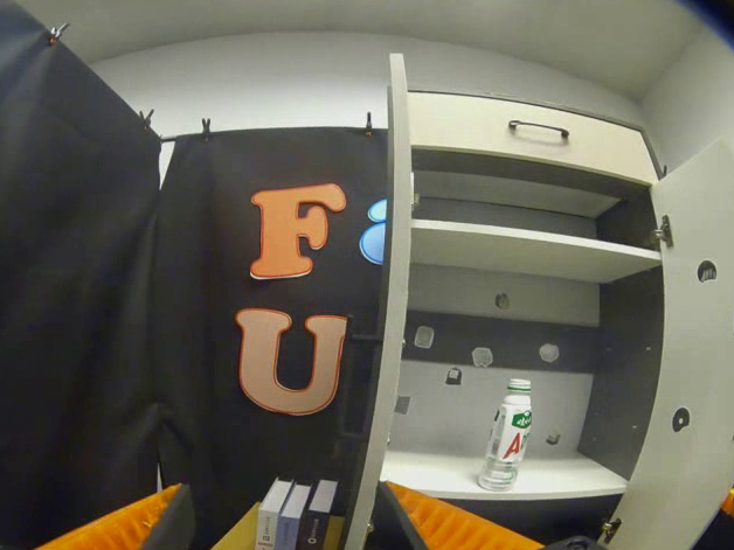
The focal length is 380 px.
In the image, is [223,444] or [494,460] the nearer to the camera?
[494,460]

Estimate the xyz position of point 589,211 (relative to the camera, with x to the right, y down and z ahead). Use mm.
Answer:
(536, -183, 768)

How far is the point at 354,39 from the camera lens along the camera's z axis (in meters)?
1.597

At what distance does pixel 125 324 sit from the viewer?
2.655ft

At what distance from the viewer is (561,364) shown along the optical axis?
75.7 cm

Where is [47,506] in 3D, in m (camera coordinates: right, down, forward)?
(-0.617, 0.520, 0.396)

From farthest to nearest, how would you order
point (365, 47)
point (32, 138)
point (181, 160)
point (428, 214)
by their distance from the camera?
point (365, 47) → point (181, 160) → point (428, 214) → point (32, 138)

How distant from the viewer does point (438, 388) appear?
76.4 centimetres

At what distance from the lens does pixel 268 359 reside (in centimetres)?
94.8

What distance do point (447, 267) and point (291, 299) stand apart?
42.8cm

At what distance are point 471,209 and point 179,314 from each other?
32.72 inches

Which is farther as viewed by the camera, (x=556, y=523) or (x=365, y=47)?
(x=365, y=47)

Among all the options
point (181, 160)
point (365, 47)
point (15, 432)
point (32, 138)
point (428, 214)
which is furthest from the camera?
point (365, 47)

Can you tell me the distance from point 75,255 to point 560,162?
1.000m

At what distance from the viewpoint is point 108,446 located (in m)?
0.659

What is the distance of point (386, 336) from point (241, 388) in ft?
2.620

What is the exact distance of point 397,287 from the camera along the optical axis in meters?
0.295

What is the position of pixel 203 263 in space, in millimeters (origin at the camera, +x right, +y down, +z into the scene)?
(-478, -48, 1032)

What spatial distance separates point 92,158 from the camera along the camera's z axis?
27.33 inches

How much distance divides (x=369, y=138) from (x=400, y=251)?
3.211 feet

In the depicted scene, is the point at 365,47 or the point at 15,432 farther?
the point at 365,47

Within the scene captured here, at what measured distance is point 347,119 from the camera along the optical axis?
1204 mm

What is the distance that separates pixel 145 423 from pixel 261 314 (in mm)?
476
